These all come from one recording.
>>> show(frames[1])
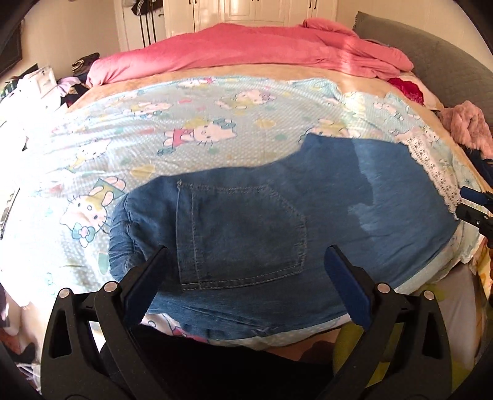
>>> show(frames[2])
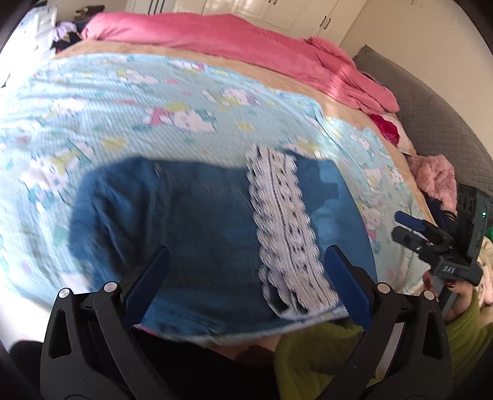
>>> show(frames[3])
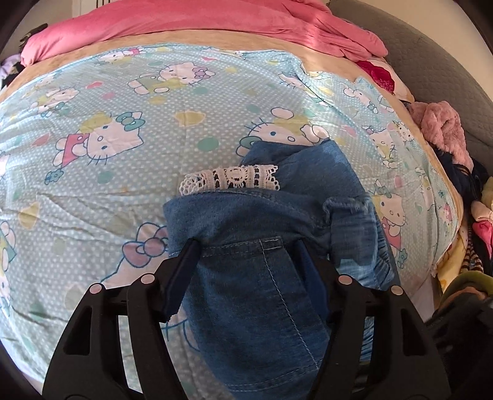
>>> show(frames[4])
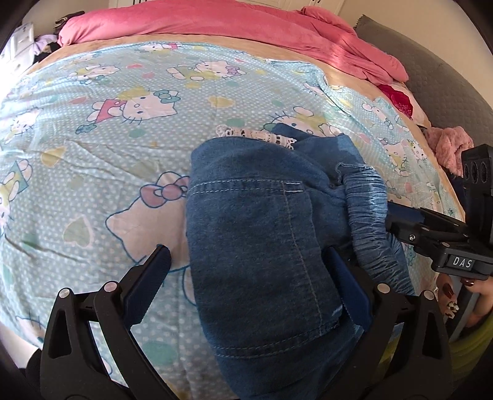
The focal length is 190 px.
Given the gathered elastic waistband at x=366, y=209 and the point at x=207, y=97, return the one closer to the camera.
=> The nearer one is the gathered elastic waistband at x=366, y=209.
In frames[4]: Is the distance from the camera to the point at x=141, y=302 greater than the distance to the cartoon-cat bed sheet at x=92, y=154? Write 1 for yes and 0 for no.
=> 0
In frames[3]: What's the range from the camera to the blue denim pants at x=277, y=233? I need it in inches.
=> Around 4.2 in.
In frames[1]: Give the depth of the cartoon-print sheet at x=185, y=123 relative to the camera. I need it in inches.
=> The camera is 12.4 in from the cartoon-print sheet at x=185, y=123.
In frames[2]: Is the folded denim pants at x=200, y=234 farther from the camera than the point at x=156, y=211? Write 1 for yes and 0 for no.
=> 1
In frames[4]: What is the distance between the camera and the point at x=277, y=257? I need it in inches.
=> Its depth is about 3.4 in.
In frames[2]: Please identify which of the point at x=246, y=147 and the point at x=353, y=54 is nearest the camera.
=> Closer: the point at x=246, y=147
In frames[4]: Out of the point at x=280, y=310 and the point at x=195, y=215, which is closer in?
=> The point at x=280, y=310, I think.
